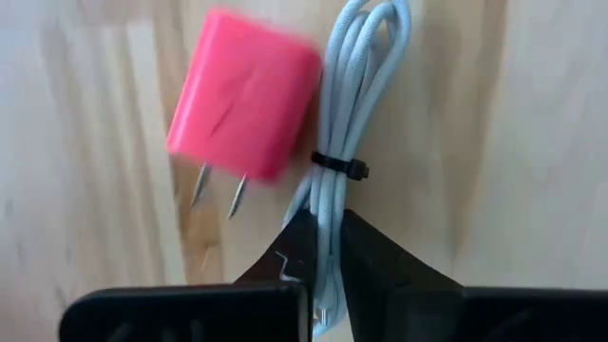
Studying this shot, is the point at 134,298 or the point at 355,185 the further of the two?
the point at 355,185

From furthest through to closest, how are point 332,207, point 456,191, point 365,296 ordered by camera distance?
point 456,191 > point 332,207 > point 365,296

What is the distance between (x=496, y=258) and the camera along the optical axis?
118 mm

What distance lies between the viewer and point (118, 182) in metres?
0.112

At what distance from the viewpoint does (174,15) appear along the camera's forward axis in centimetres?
10.2

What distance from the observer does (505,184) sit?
113mm

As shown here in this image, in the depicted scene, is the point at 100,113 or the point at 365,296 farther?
the point at 100,113

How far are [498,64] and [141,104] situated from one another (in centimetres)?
12.6

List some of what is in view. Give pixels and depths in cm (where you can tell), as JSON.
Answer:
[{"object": "pink plug block", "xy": [242, 95], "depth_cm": 7.6}, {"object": "pale coiled cable", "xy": [353, 86]}]

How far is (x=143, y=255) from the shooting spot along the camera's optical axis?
4.58 inches

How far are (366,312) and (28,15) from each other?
0.457ft

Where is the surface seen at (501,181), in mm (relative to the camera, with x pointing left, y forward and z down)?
(-72, 113, 3)

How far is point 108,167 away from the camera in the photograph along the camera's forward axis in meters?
0.111

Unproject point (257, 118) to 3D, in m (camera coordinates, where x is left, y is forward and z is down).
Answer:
(0.012, 0.077, -0.014)

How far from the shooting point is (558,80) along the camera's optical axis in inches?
4.23

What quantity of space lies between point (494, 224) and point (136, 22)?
0.147m

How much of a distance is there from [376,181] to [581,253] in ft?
0.283

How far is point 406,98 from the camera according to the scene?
0.108m
